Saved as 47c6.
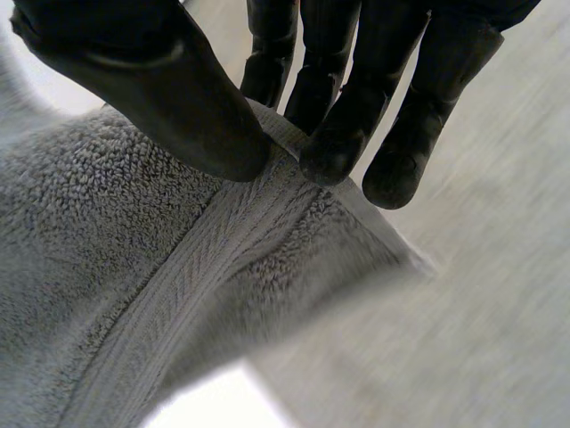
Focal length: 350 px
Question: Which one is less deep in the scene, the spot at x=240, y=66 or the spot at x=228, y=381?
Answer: spot at x=228, y=381

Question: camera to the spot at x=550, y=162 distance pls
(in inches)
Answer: 22.8

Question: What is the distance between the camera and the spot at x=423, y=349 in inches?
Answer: 24.0

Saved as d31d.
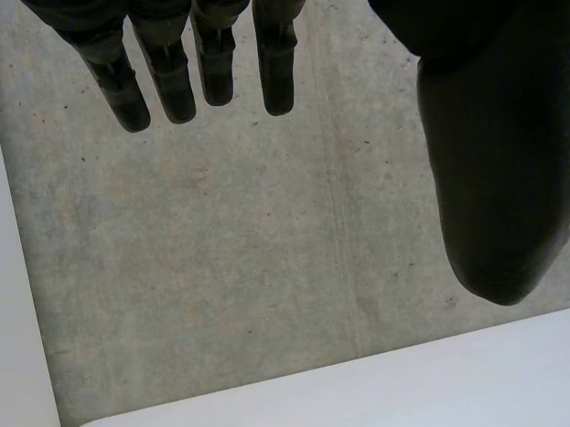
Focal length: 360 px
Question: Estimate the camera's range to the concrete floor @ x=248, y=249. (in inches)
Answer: 26.7

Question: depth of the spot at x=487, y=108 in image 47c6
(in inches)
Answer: 24.7

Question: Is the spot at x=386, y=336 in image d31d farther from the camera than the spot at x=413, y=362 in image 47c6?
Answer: yes

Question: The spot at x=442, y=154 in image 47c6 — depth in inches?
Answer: 25.4

